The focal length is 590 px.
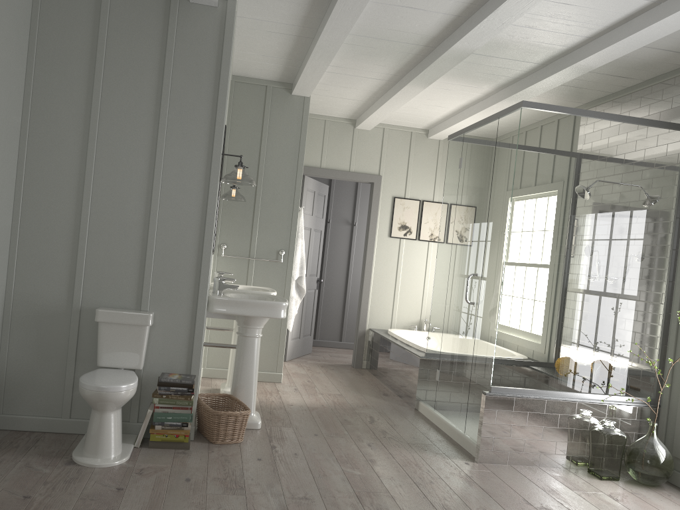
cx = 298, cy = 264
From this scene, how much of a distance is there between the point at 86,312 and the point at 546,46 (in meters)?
3.45

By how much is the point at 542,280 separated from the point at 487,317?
43 centimetres

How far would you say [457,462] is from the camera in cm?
377

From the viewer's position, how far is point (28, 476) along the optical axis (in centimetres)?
289

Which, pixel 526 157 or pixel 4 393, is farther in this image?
pixel 526 157

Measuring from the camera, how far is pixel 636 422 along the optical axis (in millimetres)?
3934

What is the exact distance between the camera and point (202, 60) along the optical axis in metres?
3.60

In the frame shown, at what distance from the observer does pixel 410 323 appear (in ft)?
22.1

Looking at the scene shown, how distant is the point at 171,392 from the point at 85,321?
0.68 meters

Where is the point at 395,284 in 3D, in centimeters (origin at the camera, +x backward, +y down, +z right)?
(-670, 23, 110)

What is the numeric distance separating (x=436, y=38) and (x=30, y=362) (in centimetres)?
336

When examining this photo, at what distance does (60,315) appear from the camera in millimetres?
3534

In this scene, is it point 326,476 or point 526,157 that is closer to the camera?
point 326,476

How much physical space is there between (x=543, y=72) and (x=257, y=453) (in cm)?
338

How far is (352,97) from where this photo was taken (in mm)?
5698

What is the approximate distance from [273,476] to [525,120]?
270 cm

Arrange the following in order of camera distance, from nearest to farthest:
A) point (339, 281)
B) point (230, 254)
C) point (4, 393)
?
1. point (4, 393)
2. point (230, 254)
3. point (339, 281)

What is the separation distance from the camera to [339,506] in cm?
292

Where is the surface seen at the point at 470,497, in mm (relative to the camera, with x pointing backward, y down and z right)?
(-3215, 1276, 938)

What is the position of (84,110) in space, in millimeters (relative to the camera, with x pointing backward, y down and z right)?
(-3516, -920, -1282)

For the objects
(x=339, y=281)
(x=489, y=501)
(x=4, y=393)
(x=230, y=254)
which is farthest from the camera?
(x=339, y=281)

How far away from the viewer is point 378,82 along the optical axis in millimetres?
5095
